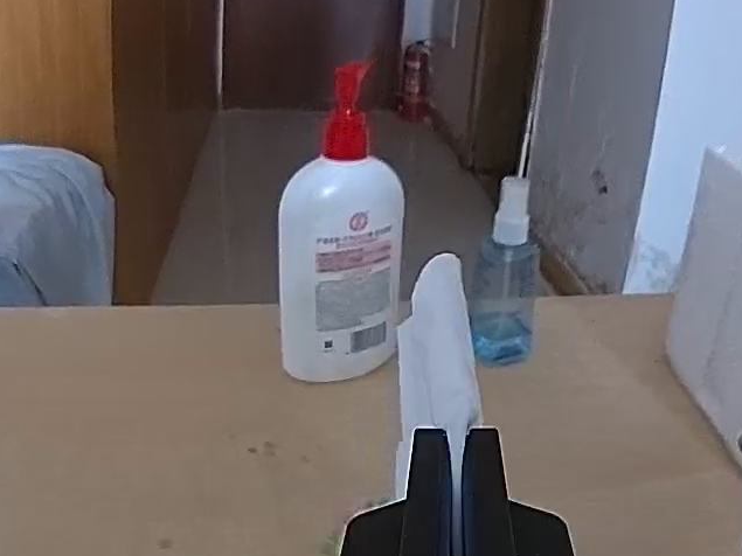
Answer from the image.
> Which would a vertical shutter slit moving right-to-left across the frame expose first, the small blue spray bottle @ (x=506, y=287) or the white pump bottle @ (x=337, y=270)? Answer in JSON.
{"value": "the small blue spray bottle"}
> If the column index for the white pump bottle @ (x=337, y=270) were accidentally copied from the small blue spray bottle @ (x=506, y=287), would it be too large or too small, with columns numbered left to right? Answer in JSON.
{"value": "too large"}
